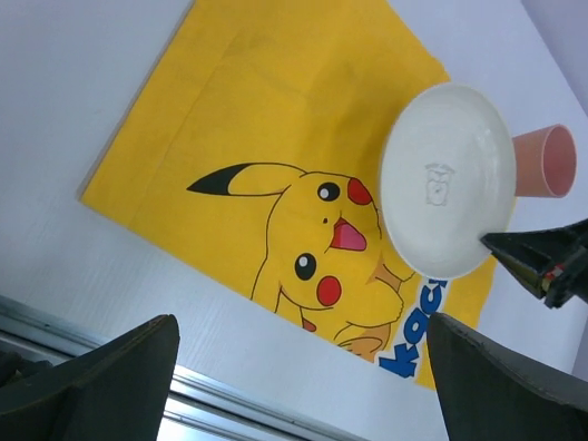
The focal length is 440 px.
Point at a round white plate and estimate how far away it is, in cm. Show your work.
Location: (447, 175)
Edges: (447, 84), (447, 278)
Apparent size = 278 - 84 = 194 px
Actual size ≈ 20.5 cm
Distance from the camera = focal length · actual size / apparent size = 440 · 20.5 / 194 = 46.5 cm
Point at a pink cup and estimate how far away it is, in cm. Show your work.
Location: (541, 150)
Edges: (544, 129), (547, 196)
Apparent size = √((547 - 544)² + (196 - 129)²) = 67 px
Actual size ≈ 7.9 cm
Distance from the camera = focal length · actual size / apparent size = 440 · 7.9 / 67 = 51.9 cm
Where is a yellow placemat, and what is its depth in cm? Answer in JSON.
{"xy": [242, 160], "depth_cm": 42.1}
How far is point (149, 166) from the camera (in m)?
0.373
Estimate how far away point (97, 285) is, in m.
0.358
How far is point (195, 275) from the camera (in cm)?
40.4
